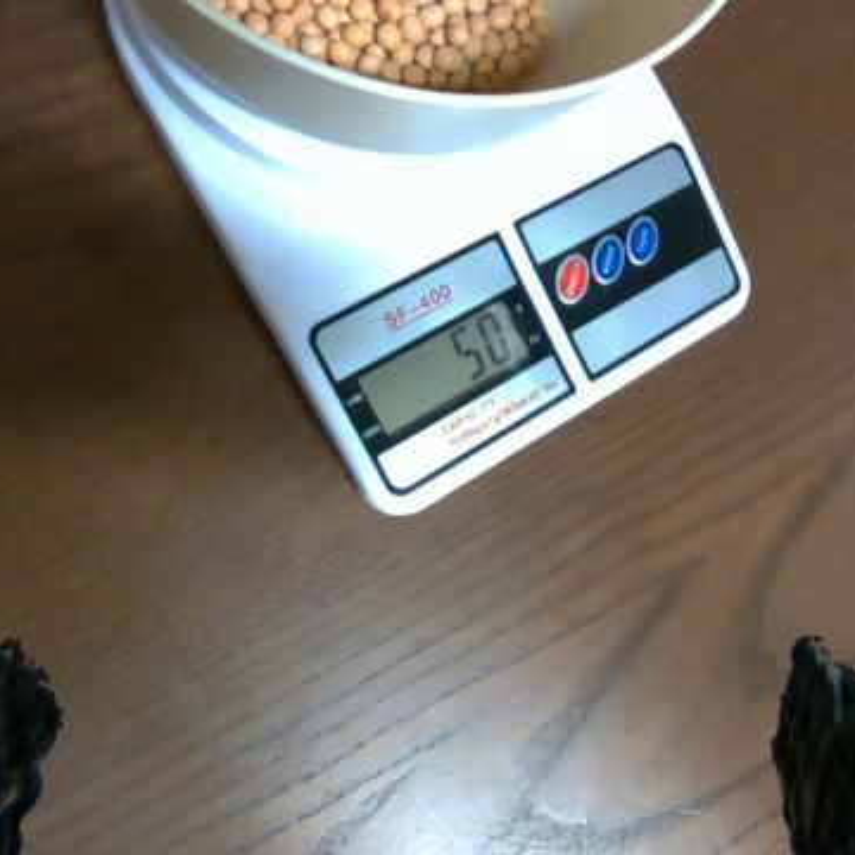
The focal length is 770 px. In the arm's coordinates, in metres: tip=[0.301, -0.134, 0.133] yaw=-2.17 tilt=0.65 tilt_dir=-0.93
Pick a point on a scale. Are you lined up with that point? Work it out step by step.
Scale: at (480, 281)
Going straight down, the gripper lands at: (307, 610)
Gap right in the picture ≈ 0.047 m
Gap up in the picture ≈ 0.098 m
Picture right, in the arm's axes = (cos(yaw), sin(yaw)) = (cos(-2.17), sin(-2.17)) = (-0.564, -0.826)
Picture up, in the arm's axes = (-sin(yaw), cos(yaw)) = (0.826, -0.564)
Move = gap right * picture right + gap up * picture up = 0.047 * (-0.564, -0.826) + 0.098 * (0.826, -0.564) = (0.054, -0.094) m
Target = tip + move = (0.301, -0.134) + (0.054, -0.094) = (0.355, -0.228) m
Distance to move = sqrt(0.054^2 + (-0.094)^2) = 0.108 m
Lined up (within 0.02 m)? 0.108 >= 0.02, so no
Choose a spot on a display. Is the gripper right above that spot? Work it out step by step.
Display: at (476, 352)
Going straight down, the gripper lands at: (307, 610)
Gap right in the picture ≈ 0.046 m
Gap up in the picture ≈ 0.076 m
Picture right, in the arm's axes = (cos(yaw), sin(yaw)) = (cos(-2.17), sin(-2.17)) = (-0.564, -0.826)
Picture up, in the arm's axes = (-sin(yaw), cos(yaw)) = (0.826, -0.564)
Move = gap right * picture right + gap up * picture up = 0.046 * (-0.564, -0.826) + 0.076 * (0.826, -0.564) = (0.037, -0.081) m
Target = tip + move = (0.301, -0.134) + (0.037, -0.081) = (0.338, -0.215) m
Distance to move = sqrt(0.037^2 + (-0.081)^2) = 0.089 m
Lined up (within 0.02 m)? 0.089 >= 0.02, so no
